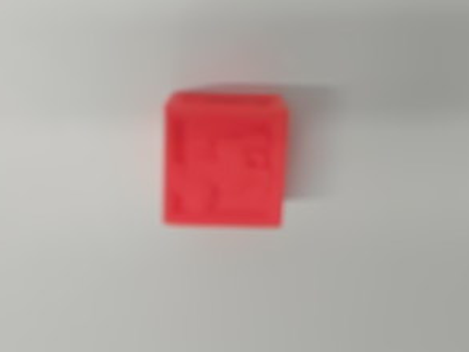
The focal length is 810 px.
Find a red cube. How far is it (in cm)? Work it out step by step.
Location: (223, 136)
Edge pixels: (167, 157), (284, 161)
Span in the image = sqrt((284 - 167)**2 + (161 - 157)**2) = 117 px
Actual span ~ 5.1 cm
Depth = focal length * actual span / span in the image = 810 * 5.1 / 117 = 35.3 cm
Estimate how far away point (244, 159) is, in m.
0.357
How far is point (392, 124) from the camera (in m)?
0.401
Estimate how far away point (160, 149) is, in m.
0.406
